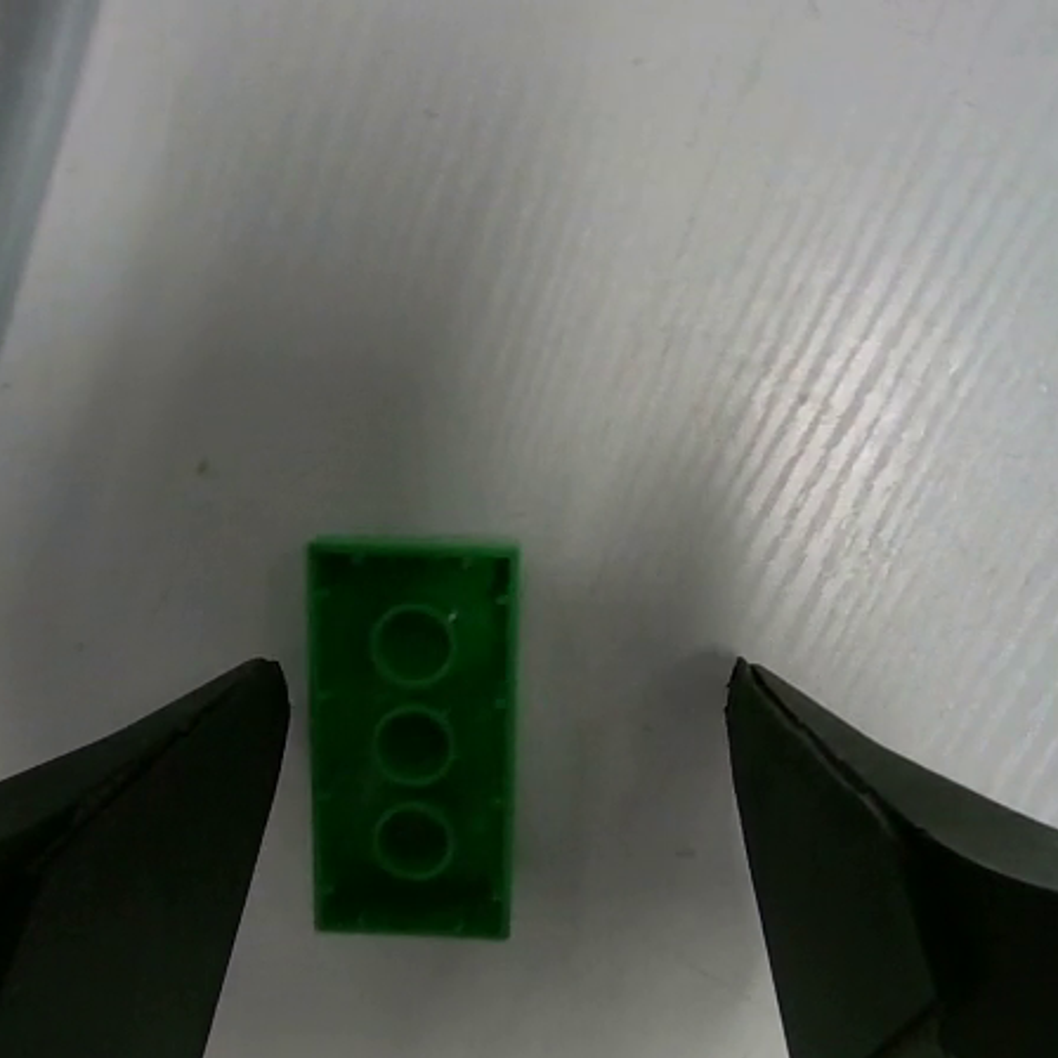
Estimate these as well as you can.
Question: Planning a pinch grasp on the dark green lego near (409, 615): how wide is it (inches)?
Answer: ~1.2 in.

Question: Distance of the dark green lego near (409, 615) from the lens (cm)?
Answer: ~14.0 cm.

